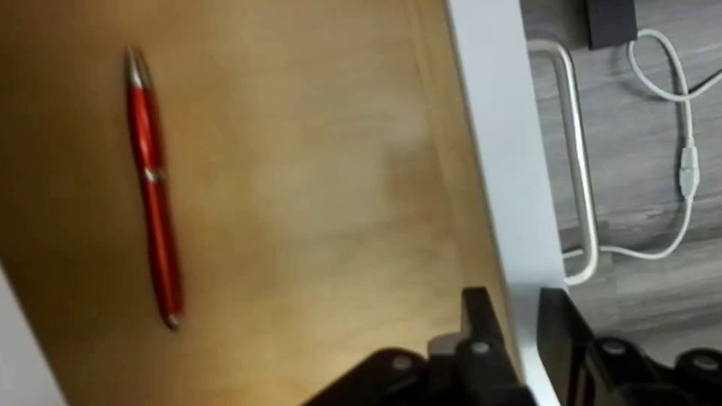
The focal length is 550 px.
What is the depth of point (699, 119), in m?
0.902
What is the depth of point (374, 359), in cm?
12.2
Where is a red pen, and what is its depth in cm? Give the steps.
Pixel: (141, 104)
Opposite edges: (133, 49), (172, 328)
Size in pixels = √((172 - 133)² + (328 - 49)²) = 282 px
Physical size ≈ 13.6 cm
Depth = focal length · physical size / size in pixels = 550 · 13.6 / 282 = 26.5 cm
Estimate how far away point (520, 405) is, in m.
0.098
